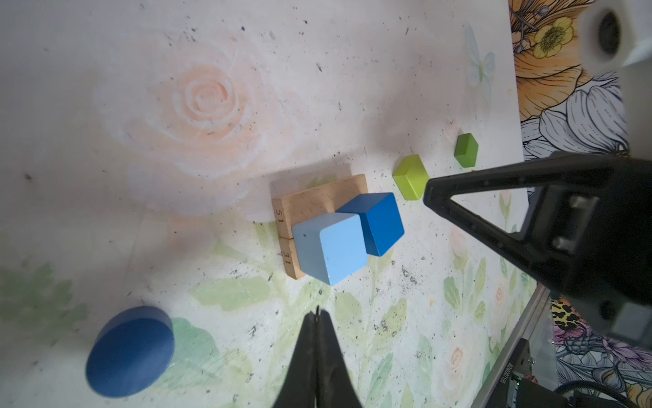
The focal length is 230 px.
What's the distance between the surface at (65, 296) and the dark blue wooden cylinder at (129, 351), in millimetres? Around 35 mm
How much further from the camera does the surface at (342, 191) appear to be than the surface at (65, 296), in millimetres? Around 69 mm
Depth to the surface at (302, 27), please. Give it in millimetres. Around 167 mm
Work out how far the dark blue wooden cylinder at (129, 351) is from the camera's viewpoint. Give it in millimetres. Around 97 mm
